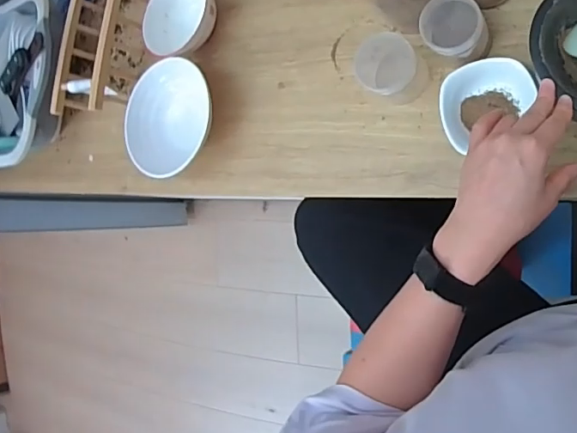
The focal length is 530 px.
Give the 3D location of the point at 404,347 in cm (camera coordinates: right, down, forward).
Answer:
(8.8, 10.5, 40.5)

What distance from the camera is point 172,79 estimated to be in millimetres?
658

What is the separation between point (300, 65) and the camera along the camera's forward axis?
63.3 centimetres

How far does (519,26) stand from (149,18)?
1.579 feet

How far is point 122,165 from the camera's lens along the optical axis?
779 millimetres

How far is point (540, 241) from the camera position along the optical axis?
0.989 m

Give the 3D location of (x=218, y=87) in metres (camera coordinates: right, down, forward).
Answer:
(-0.101, -0.167, 0.698)

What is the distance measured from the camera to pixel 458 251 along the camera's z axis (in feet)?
1.232

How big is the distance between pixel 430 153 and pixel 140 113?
1.275ft

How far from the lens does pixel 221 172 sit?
2.283 ft

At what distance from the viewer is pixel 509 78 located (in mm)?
491

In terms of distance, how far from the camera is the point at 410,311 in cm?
40.6

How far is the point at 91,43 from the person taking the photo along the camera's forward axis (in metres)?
0.814

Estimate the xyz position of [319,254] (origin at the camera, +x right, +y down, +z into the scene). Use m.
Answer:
(0.043, 0.053, 0.735)
